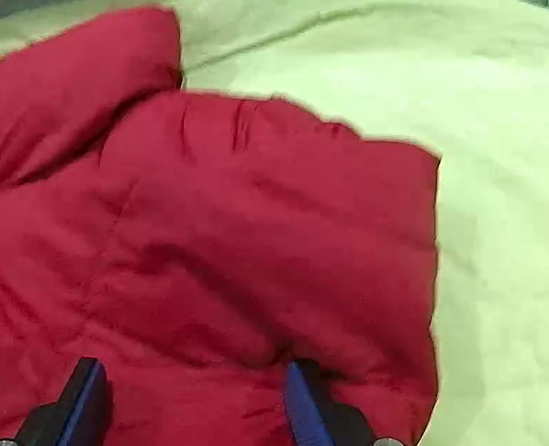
Operator: The point at (x=141, y=239) is how far from the camera in centimetres? No need to be exact. Leave out the unit.
Robot: 13
Operator: Determine whether the point at (x=522, y=316) or the point at (x=504, y=141) is closer to the camera.
Robot: point at (x=522, y=316)
Operator: what is distance between the point at (x=71, y=140) and the point at (x=150, y=362)
(Unit: centimetres) No need to be exact. Leave out the unit.
Robot: 13
Operator: Camera-to-point at (x=150, y=362) range in centimetres? No need to be exact. Leave out the unit.
Robot: 12
Operator: Who is nearer to the camera, the point at (x=142, y=51) or the point at (x=119, y=215)?
Robot: point at (x=119, y=215)
